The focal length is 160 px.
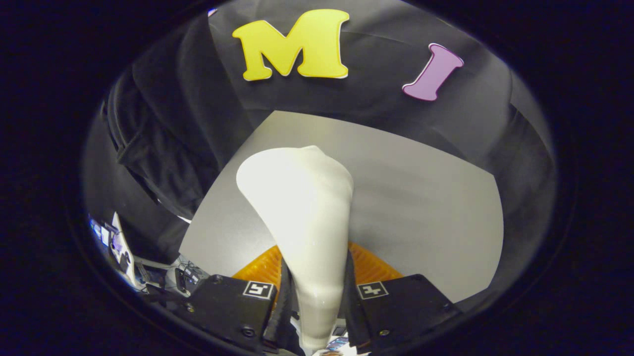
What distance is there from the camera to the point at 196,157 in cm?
17.4

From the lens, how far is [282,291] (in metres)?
0.06

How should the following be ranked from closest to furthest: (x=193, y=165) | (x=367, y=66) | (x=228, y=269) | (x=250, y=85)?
(x=228, y=269) → (x=193, y=165) → (x=367, y=66) → (x=250, y=85)

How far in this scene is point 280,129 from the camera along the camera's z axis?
0.25 metres

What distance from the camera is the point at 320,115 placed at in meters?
0.55

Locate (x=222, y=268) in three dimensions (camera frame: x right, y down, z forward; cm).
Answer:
(-11.1, 11.4, 12.3)

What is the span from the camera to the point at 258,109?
533 millimetres

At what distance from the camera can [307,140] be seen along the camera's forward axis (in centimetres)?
23.0

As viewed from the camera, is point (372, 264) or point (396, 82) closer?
point (372, 264)

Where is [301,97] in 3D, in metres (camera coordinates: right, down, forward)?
(-0.068, -0.331, 0.481)

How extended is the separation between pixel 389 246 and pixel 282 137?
0.22 meters

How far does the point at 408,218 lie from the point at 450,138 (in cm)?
63.4

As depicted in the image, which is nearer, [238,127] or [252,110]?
[238,127]

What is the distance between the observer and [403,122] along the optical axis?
0.53 m

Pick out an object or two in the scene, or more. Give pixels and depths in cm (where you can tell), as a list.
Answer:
- dark garment [163, 143]
- grey table [421, 198]: 16.7 cm
- booth wall [376, 94]: 43.3 cm

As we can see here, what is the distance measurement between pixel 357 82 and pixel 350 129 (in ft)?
1.03

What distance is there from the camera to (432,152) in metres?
0.21

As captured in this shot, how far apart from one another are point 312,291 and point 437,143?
29.67 inches
